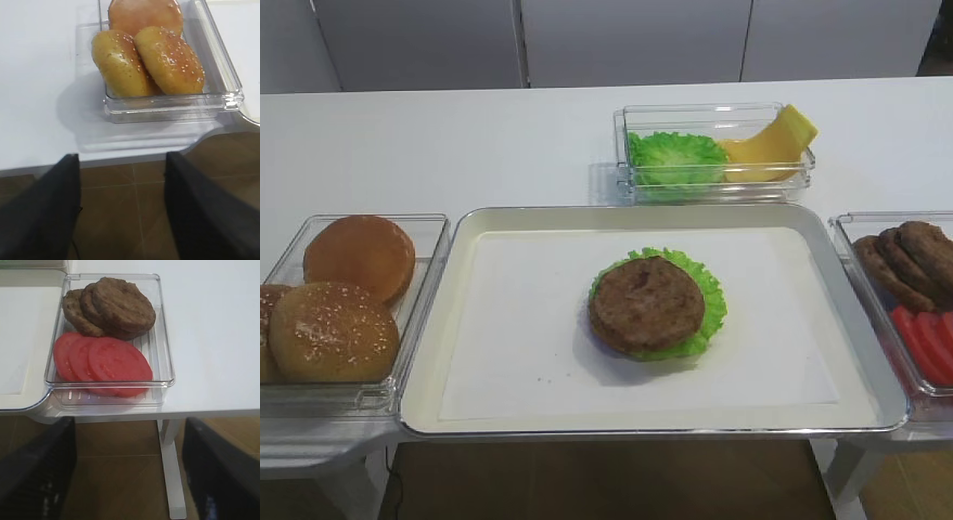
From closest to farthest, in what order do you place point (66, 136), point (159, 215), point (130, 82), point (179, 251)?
point (179, 251) < point (130, 82) < point (66, 136) < point (159, 215)

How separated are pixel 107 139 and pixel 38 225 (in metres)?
0.231

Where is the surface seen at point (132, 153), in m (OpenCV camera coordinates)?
(0.003, 0.023, 0.289)

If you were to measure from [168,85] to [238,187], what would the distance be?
99.0 cm

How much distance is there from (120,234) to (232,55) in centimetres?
82.7

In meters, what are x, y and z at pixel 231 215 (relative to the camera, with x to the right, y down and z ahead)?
(0.025, 0.021, 0.072)

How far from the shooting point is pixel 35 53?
1.179 ft

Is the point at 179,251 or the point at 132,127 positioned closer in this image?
the point at 179,251

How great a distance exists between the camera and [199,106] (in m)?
0.276

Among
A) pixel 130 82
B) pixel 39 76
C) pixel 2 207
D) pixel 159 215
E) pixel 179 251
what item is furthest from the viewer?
pixel 159 215

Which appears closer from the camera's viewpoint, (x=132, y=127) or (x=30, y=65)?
(x=132, y=127)

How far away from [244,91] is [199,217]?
29.2cm

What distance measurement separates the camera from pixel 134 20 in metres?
0.345

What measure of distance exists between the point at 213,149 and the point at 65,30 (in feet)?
3.204

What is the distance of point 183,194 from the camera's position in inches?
3.73

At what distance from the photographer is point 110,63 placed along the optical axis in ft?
0.856

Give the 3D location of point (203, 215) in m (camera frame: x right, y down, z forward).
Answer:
(0.019, 0.022, 0.075)

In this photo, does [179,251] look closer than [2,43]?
Yes

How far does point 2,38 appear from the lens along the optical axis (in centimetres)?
37.2

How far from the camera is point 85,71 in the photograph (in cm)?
34.5

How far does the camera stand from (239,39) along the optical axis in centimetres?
38.6

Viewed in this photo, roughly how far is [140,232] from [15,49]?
0.845 m

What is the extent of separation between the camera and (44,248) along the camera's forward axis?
0.070 m
